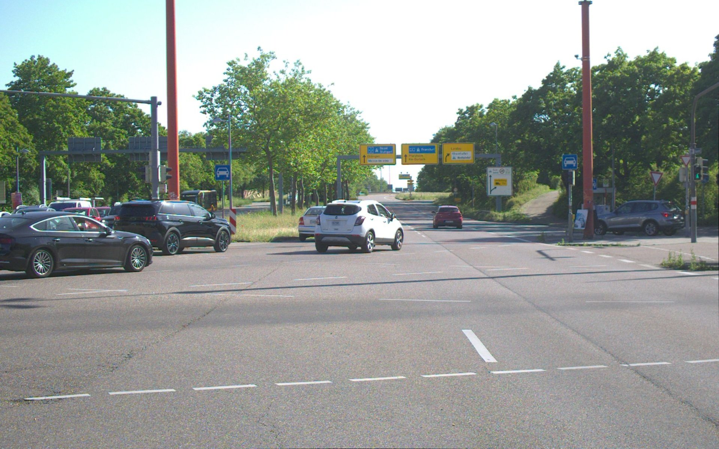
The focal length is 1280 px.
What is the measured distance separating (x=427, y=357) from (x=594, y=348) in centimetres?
205

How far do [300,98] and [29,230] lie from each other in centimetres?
5443

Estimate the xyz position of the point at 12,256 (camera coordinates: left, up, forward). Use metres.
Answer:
(6.82, -0.72, 25.40)

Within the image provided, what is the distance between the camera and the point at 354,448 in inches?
327

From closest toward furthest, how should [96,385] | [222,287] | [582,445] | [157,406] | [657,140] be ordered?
[582,445], [157,406], [96,385], [222,287], [657,140]

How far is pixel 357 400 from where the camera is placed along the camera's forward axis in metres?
10.2

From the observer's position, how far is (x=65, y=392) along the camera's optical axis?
35.0ft

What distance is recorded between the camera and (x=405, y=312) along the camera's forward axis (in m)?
18.1

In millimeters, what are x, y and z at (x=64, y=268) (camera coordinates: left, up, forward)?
(6096, -1002, 26748)

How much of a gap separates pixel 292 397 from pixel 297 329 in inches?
198

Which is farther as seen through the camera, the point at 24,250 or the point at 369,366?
the point at 24,250

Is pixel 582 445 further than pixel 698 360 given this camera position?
No

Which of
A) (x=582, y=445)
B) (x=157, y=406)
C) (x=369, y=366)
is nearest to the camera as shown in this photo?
(x=582, y=445)

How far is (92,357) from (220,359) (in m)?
1.30

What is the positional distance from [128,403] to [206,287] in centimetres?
1312

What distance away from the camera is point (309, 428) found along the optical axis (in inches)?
357

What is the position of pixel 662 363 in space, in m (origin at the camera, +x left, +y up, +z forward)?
(-3.00, -1.40, 12.62)

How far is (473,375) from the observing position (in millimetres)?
11743

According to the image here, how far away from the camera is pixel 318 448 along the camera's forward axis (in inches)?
326

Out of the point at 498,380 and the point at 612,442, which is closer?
the point at 612,442

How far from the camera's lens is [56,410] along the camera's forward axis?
31.8 ft

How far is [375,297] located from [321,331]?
531cm

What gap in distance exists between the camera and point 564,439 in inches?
340
